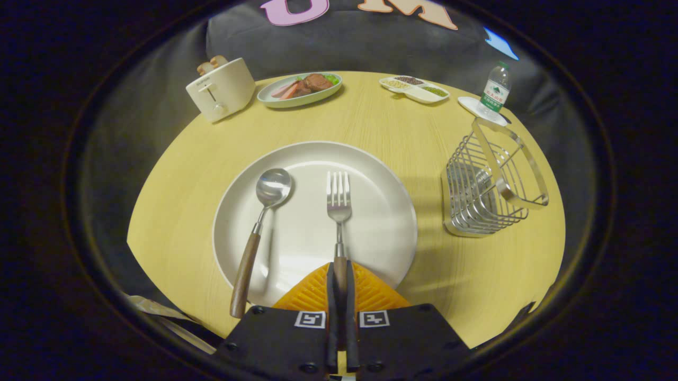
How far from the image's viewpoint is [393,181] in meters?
0.19

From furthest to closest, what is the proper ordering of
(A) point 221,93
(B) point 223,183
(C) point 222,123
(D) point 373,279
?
1. (C) point 222,123
2. (A) point 221,93
3. (B) point 223,183
4. (D) point 373,279

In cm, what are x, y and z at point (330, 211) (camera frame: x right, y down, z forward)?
(-1.2, 1.7, 18.2)

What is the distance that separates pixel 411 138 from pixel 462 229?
183mm

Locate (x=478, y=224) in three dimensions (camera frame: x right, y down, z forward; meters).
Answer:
(0.140, 0.032, 0.138)

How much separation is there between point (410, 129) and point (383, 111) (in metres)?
0.07

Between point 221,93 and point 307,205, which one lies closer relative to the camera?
point 307,205

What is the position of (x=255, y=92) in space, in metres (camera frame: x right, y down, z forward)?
(-0.297, -0.410, 0.429)

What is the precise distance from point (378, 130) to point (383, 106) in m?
0.10

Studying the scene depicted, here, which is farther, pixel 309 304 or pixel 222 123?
pixel 222 123

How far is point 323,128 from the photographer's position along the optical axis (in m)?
0.28

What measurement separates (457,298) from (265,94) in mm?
612

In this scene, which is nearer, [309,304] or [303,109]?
[309,304]

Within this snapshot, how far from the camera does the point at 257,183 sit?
0.653ft

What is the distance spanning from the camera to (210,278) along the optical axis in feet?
0.54

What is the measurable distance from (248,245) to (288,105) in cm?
31.6

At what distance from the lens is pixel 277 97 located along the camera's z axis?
35.9 centimetres

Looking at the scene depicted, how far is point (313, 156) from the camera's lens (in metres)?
0.22

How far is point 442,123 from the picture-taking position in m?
0.28

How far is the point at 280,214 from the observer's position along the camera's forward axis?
194 mm

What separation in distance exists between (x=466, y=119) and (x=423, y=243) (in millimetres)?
349

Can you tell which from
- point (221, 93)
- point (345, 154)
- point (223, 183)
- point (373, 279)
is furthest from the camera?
point (221, 93)

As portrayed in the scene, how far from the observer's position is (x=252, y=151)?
10.45 inches
